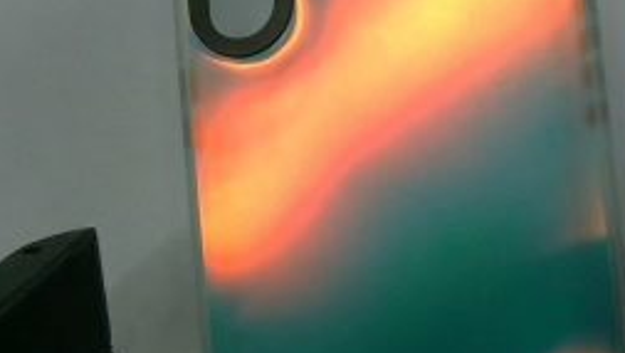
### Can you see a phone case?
yes

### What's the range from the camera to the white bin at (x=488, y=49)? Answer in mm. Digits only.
no white bin visible

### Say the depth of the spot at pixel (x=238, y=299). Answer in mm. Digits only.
108

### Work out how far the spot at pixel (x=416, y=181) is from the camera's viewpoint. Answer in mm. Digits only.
106

